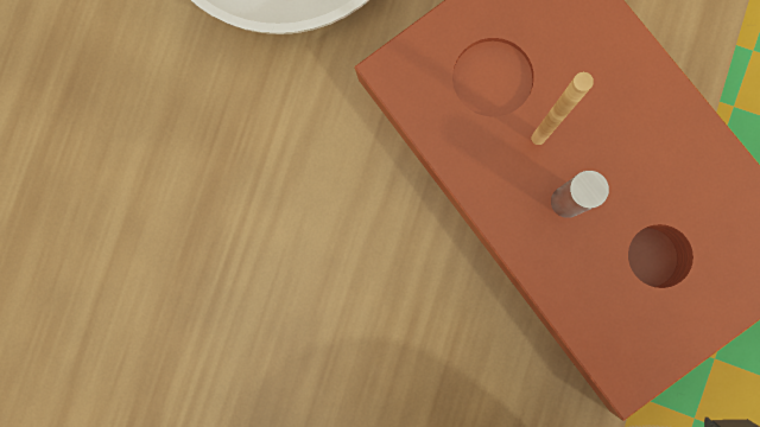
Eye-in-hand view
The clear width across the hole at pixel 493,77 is 1.0 inches.
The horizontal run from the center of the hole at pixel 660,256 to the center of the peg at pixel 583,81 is 1.9 inches.
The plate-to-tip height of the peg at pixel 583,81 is 2.4 inches.
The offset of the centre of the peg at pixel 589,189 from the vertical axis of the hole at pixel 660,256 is 1.2 inches.
